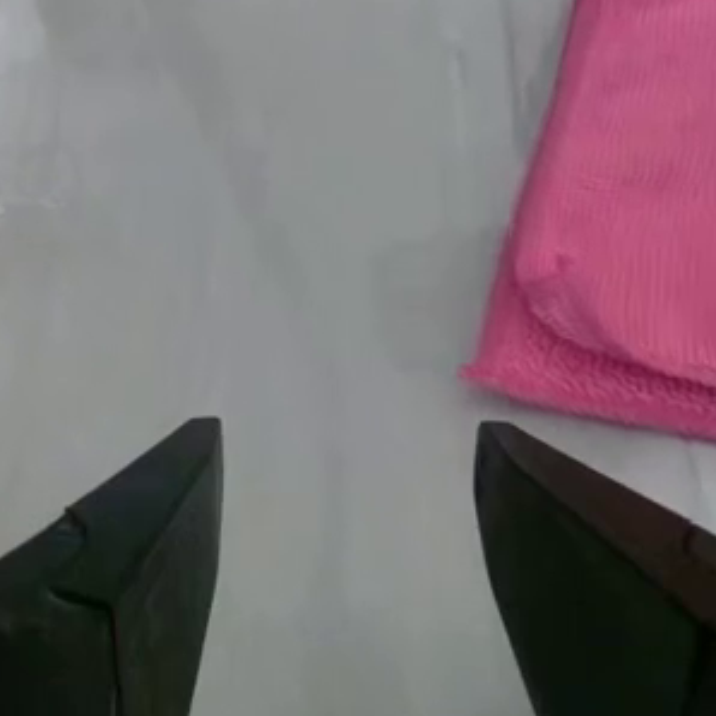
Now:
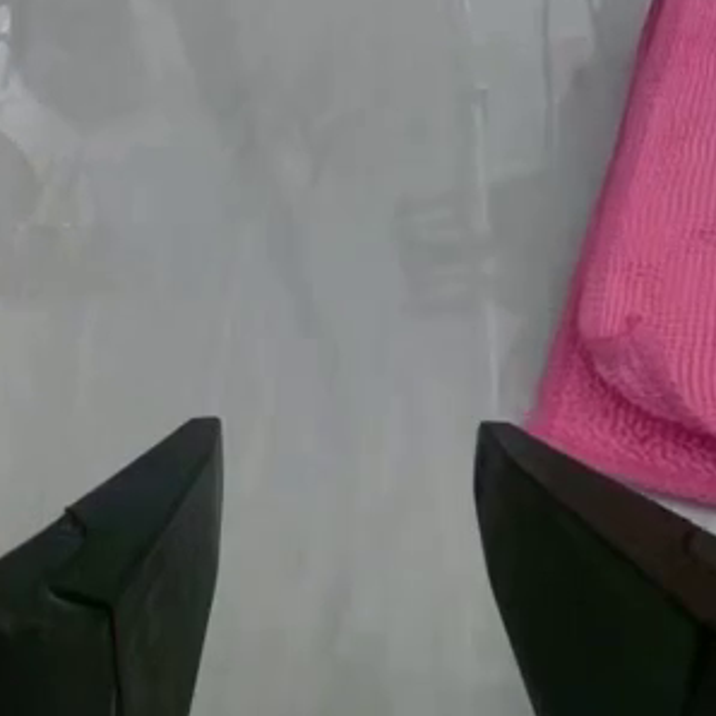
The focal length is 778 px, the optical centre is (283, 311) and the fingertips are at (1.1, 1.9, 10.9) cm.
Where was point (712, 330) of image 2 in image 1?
[637, 266]
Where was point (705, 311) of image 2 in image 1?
[631, 248]
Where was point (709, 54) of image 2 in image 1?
[638, 5]
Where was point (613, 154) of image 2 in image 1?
[550, 105]
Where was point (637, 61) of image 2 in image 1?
[572, 15]
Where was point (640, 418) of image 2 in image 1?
[571, 351]
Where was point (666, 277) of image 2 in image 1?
[597, 219]
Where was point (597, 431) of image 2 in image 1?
[533, 366]
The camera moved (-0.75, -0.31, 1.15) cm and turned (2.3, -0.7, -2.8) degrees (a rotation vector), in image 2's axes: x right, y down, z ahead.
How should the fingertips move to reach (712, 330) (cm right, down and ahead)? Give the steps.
Match in image 1: (637, 266)
Lens distortion: small
With the camera's turn undone = (637, 266) rotated by (-2.3, 0.7, 2.8) degrees = (649, 315)
Parallax in x = 649 − 712 = -63 px
Pixels from centre = 649 − 283 = 366 px
Depth = (focal length × move right − pixels from centre × move ahead) ÷ parallax = (778 × (-0.75) − 366 × 1.15) ÷ (-63) = (-583.5 − 420.9) ÷ (-63) = -1004.4 ÷ (-63) = 15.9 cm
Right of the camera = (x − centre x) × depth ÷ focal length = (712 − 283) × 15.9 ÷ 778 = 8.8 cm
Down from the camera = (y − centre y) × depth ÷ focal length = (330 − 311) × 15.9 ÷ 778 = 0.4 cm
Offset = (right, down, depth) − fingertips = (8.8, 0.4, 15.9) − (1.1, 1.9, 10.9) = (7.7, -1.5, 5.0) cm
Would closing now pinch that exact spot? no
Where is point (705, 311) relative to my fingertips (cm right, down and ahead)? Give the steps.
Match in image 1: (631, 248)
Lens distortion: small
With the camera's turn undone = (631, 248) rotated by (-2.3, 0.7, 2.8) degrees = (644, 296)
Parallax in x = 644 − 705 = -61 px
Pixels from centre = 644 − 283 = 361 px
Depth = (focal length × move right − pixels from centre × move ahead) ÷ parallax = (778 × (-0.75) − 361 × 1.15) ÷ (-61) = (-583.5 − 415.15) ÷ (-61) = -998.65 ÷ (-61) = 16.4 cm
Right of the camera = (x − centre x) × depth ÷ focal length = (705 − 283) × 16.4 ÷ 778 = 8.9 cm
Down from the camera = (y − centre y) × depth ÷ focal length = (311 − 311) × 16.4 ÷ 778 = 0.0 cm
Offset = (right, down, depth) − fingertips = (8.9, 0.0, 16.4) − (1.1, 1.9, 10.9) = (7.8, -1.9, 5.5) cm
Would closing now pinch that exact spot? no
